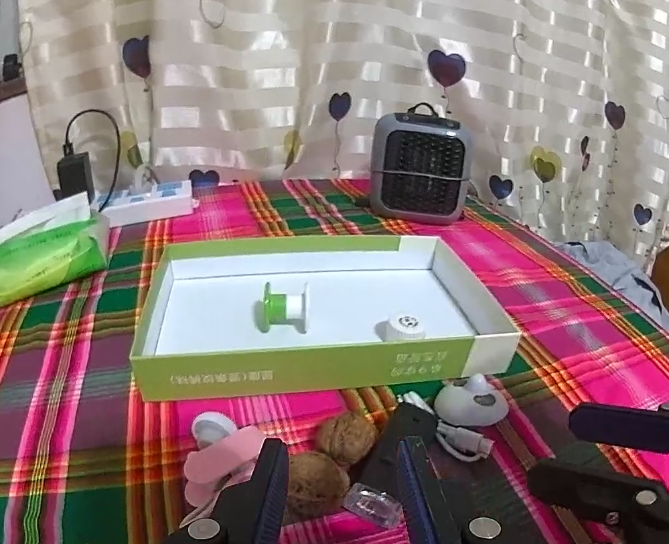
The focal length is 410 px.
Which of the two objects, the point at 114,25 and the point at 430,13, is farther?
the point at 430,13

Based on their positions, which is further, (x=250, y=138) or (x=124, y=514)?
(x=250, y=138)

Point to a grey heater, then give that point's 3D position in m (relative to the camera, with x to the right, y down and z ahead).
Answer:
[422, 168], at (0.101, -0.123, 0.464)

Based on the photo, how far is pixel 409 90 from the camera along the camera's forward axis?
60.5cm

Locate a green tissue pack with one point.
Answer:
[41, 255]

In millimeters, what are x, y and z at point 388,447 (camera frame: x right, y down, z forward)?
(25, 82, 180)

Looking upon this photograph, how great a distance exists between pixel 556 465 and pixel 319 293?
0.238 m

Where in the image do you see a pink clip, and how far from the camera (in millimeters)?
(215, 466), 160 millimeters

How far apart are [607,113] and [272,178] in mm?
737

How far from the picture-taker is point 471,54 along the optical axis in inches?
22.47

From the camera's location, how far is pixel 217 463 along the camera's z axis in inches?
6.35

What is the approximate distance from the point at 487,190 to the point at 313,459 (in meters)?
0.651

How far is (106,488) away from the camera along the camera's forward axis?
6.41 inches

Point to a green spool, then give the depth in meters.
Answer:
(278, 307), 0.276 meters

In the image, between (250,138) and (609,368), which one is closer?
(609,368)

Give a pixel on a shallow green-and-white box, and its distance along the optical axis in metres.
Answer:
[208,382], 0.216 metres

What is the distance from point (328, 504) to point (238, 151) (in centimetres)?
52.4

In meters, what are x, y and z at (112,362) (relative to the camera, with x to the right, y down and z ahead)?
(-0.151, 0.056, 0.245)

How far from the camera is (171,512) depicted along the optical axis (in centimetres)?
15.7

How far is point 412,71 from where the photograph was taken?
23.31 inches

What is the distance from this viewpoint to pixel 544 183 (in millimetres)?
733

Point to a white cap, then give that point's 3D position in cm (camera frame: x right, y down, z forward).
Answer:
(404, 327), at (4.6, 3.6, 26.8)

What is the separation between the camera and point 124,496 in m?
0.161
